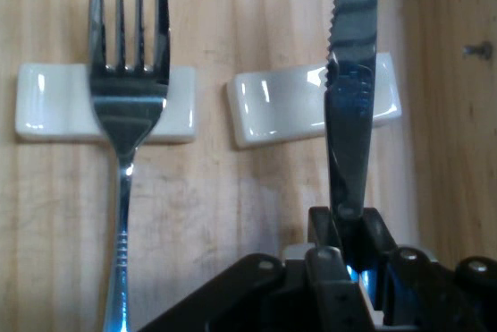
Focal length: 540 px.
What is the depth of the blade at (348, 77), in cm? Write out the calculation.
True size ≈ 1.4 cm
Edges: (327, 76), (374, 79)
Size in pixels = √((374 - 327)² + (79 - 76)²) = 47 px
Depth = focal length · true size / size in pixels = 540 · 1.4 / 47 = 16.1 cm
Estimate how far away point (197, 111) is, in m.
0.251
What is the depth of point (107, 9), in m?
0.252
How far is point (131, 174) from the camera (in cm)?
23.1
